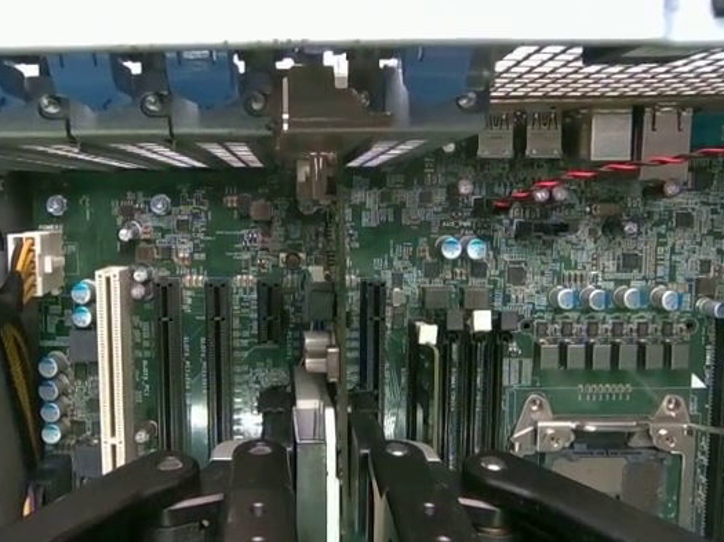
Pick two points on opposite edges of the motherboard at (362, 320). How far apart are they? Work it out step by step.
Actual size: about 27.2 cm
Opposite edges: (44, 299), (713, 345)
Size in the image = sqrt((713 - 44)^2 + (345 - 299)^2) = 671 px
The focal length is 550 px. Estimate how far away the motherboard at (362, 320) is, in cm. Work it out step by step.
Depth = focal length * actual size / size in the image = 550 * 27.2 / 671 = 22.3 cm
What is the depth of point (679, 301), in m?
0.214
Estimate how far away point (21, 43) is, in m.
0.065
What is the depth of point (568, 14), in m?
0.064
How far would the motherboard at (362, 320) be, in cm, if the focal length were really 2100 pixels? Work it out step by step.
Depth = focal length * actual size / size in the image = 2100 * 27.2 / 671 = 85.1 cm
